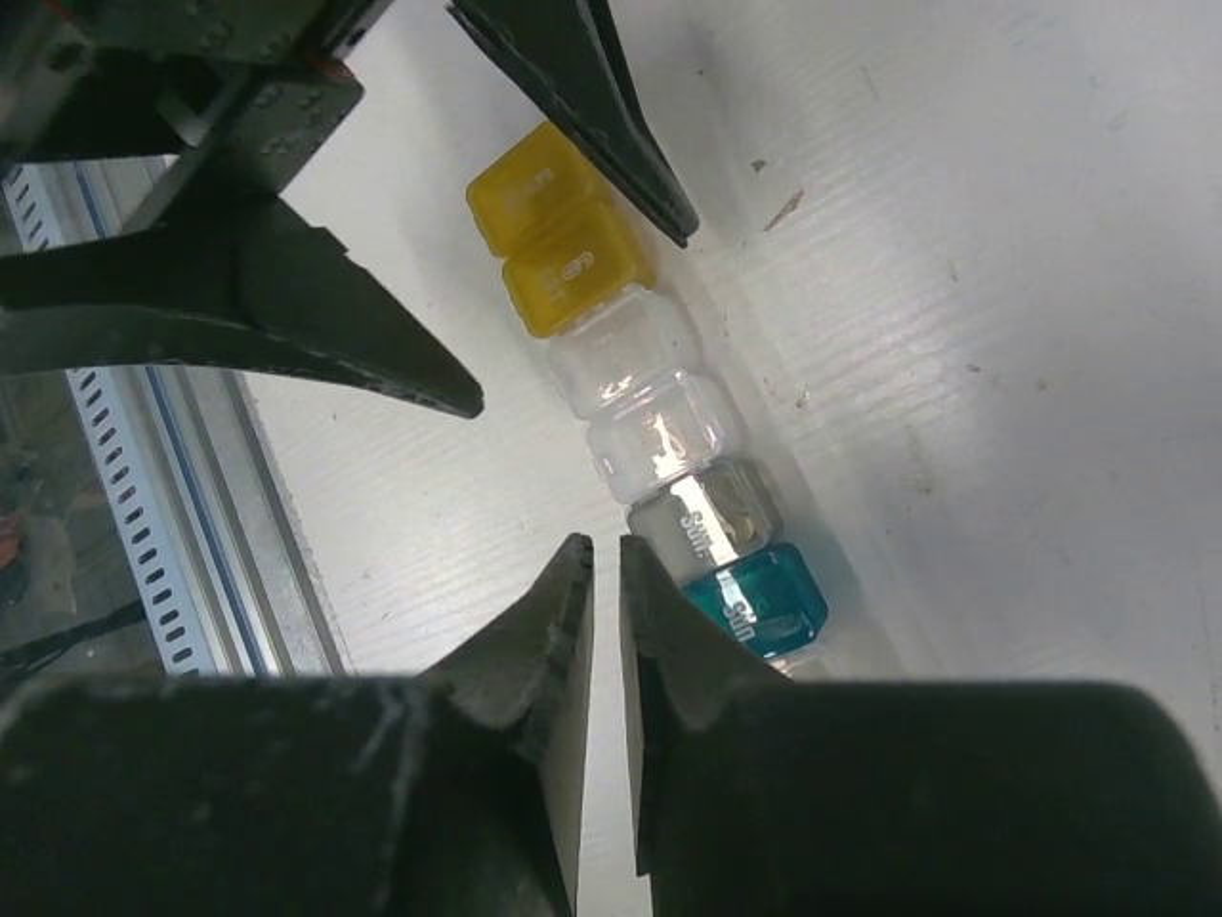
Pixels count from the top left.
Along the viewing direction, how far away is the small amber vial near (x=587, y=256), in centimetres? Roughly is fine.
22 centimetres.

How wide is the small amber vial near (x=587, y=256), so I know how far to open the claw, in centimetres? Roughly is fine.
3 centimetres.

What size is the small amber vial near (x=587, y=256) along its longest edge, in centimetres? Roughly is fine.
4 centimetres.

